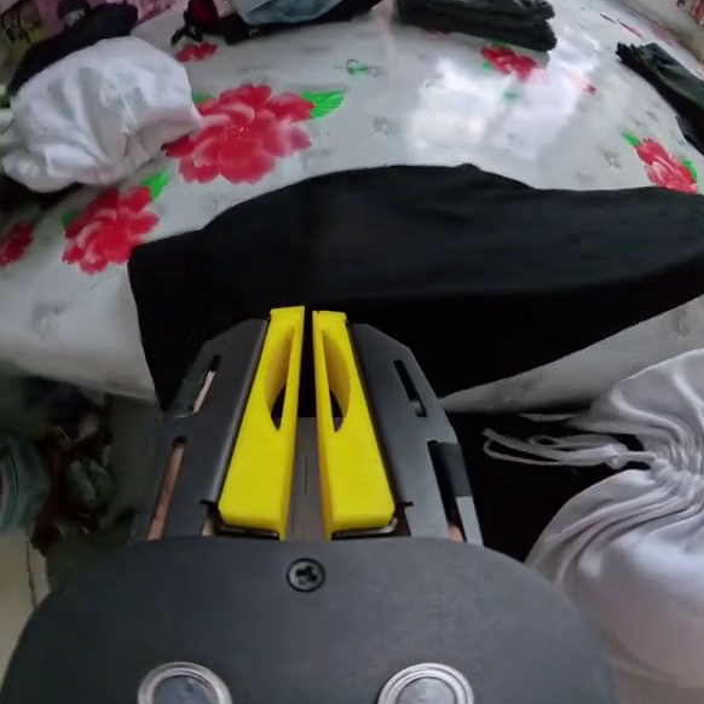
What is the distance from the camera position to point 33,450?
2.370 feet

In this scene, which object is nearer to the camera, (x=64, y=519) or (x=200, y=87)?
(x=200, y=87)

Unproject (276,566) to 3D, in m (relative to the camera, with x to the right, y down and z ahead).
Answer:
(-0.012, 0.037, 0.052)

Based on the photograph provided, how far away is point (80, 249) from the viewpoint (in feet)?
1.174

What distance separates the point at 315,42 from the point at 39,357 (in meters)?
0.761

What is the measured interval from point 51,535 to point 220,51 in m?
1.541

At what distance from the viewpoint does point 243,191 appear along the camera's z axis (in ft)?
1.319

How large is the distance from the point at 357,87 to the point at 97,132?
0.427 metres

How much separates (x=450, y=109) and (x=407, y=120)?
0.314 ft

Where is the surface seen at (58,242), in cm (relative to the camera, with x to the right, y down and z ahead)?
(-42.2, -14.8, 35.8)

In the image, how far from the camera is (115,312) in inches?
13.47

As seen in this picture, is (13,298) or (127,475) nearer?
(13,298)

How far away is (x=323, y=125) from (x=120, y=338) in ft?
1.366

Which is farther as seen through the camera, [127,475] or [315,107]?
[127,475]

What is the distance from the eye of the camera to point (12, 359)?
0.334 meters

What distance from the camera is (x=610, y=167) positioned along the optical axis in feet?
1.568

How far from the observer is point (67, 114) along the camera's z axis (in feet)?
0.954

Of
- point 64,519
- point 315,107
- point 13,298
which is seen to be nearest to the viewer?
point 13,298

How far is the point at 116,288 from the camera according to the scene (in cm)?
34.9

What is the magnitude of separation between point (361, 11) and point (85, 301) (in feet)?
2.849

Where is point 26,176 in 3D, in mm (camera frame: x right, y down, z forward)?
(-450, -232, 289)

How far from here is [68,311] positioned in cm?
33.6

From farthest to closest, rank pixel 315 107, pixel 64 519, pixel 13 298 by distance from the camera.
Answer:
pixel 64 519
pixel 315 107
pixel 13 298
